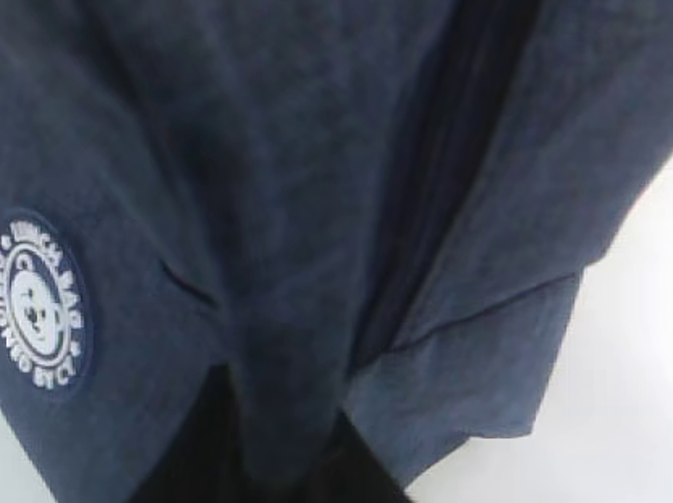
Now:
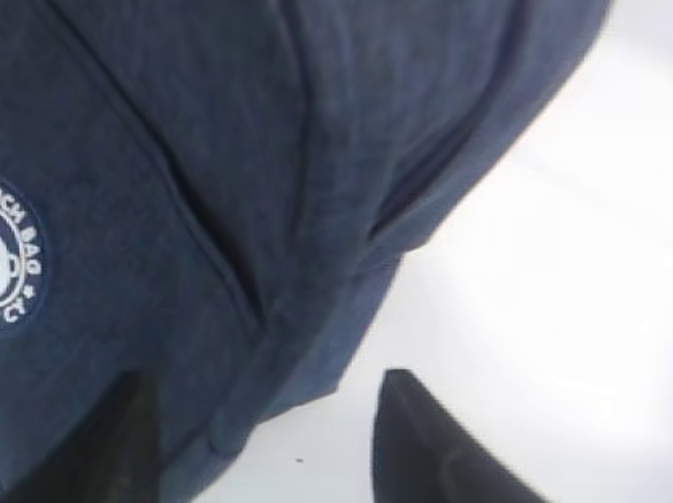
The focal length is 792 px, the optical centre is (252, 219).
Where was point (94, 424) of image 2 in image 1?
on the gripper
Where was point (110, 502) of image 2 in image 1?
on the gripper
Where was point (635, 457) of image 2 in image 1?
out of view
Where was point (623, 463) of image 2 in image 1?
out of view
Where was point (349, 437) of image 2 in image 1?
out of view
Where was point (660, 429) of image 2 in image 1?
out of view
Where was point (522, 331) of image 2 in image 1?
out of view
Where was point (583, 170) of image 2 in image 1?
out of view
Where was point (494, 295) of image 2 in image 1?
out of view
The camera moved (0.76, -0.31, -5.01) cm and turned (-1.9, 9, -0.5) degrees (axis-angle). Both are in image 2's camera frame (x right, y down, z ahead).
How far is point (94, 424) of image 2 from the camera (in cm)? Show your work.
In image 1: it moves with the camera, so can't triangulate
Depth ≈ 10.0 cm
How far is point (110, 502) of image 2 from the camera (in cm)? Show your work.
In image 1: it moves with the camera, so can't triangulate
Depth ≈ 8.6 cm
